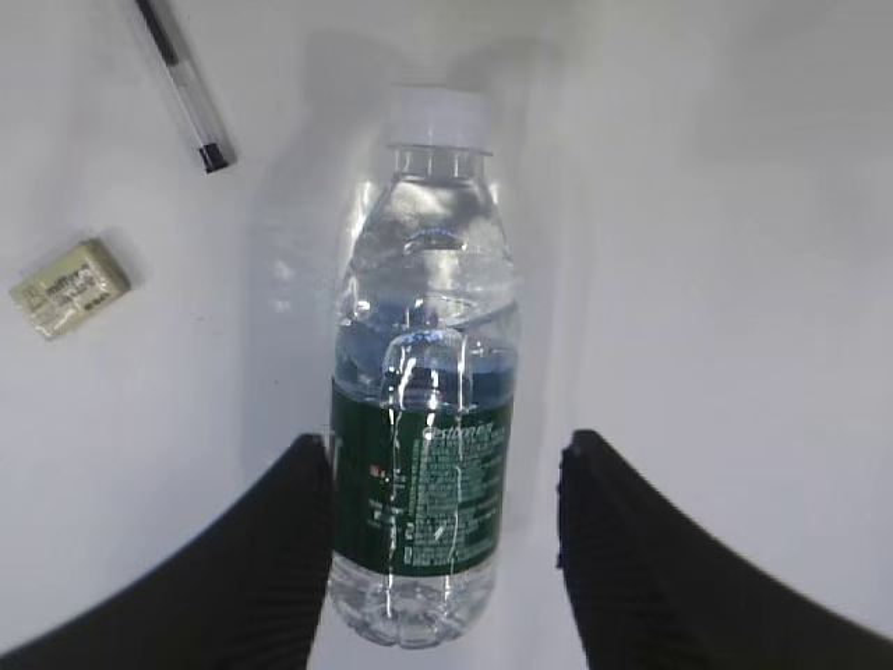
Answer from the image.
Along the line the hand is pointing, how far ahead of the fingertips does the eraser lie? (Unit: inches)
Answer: roughly 4.8 inches
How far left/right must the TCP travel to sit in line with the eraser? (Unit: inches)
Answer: left: 4.9 inches
